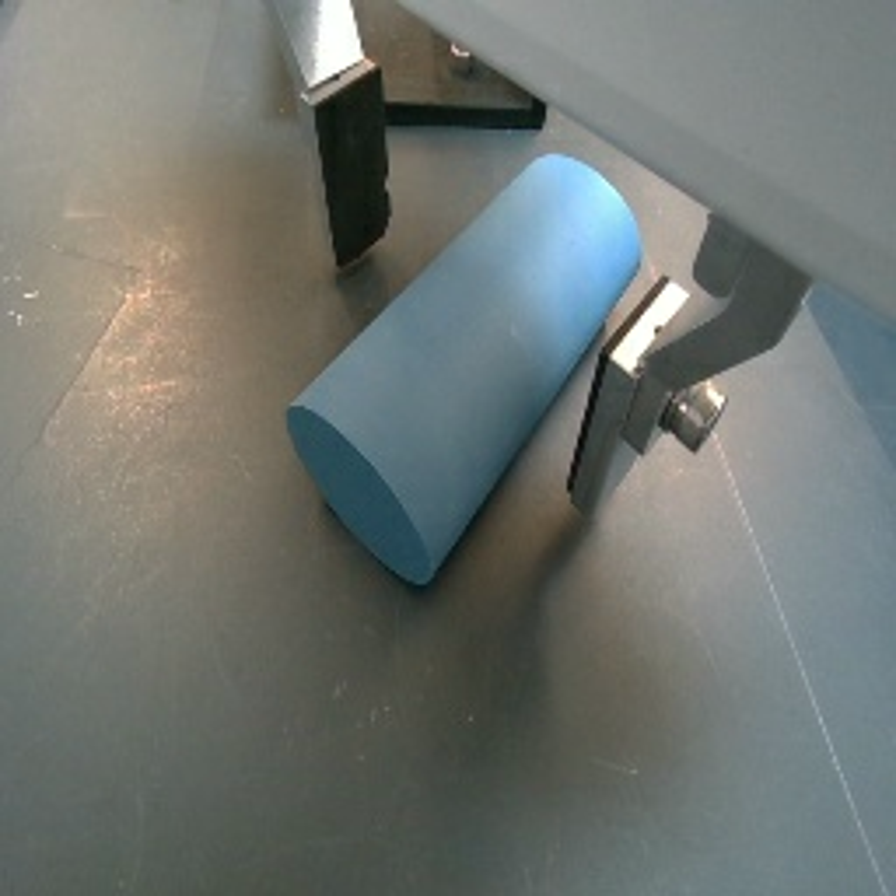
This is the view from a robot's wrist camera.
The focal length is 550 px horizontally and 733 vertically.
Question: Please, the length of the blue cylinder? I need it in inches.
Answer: 4.1 in

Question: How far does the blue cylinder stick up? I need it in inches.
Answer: 1.1 in

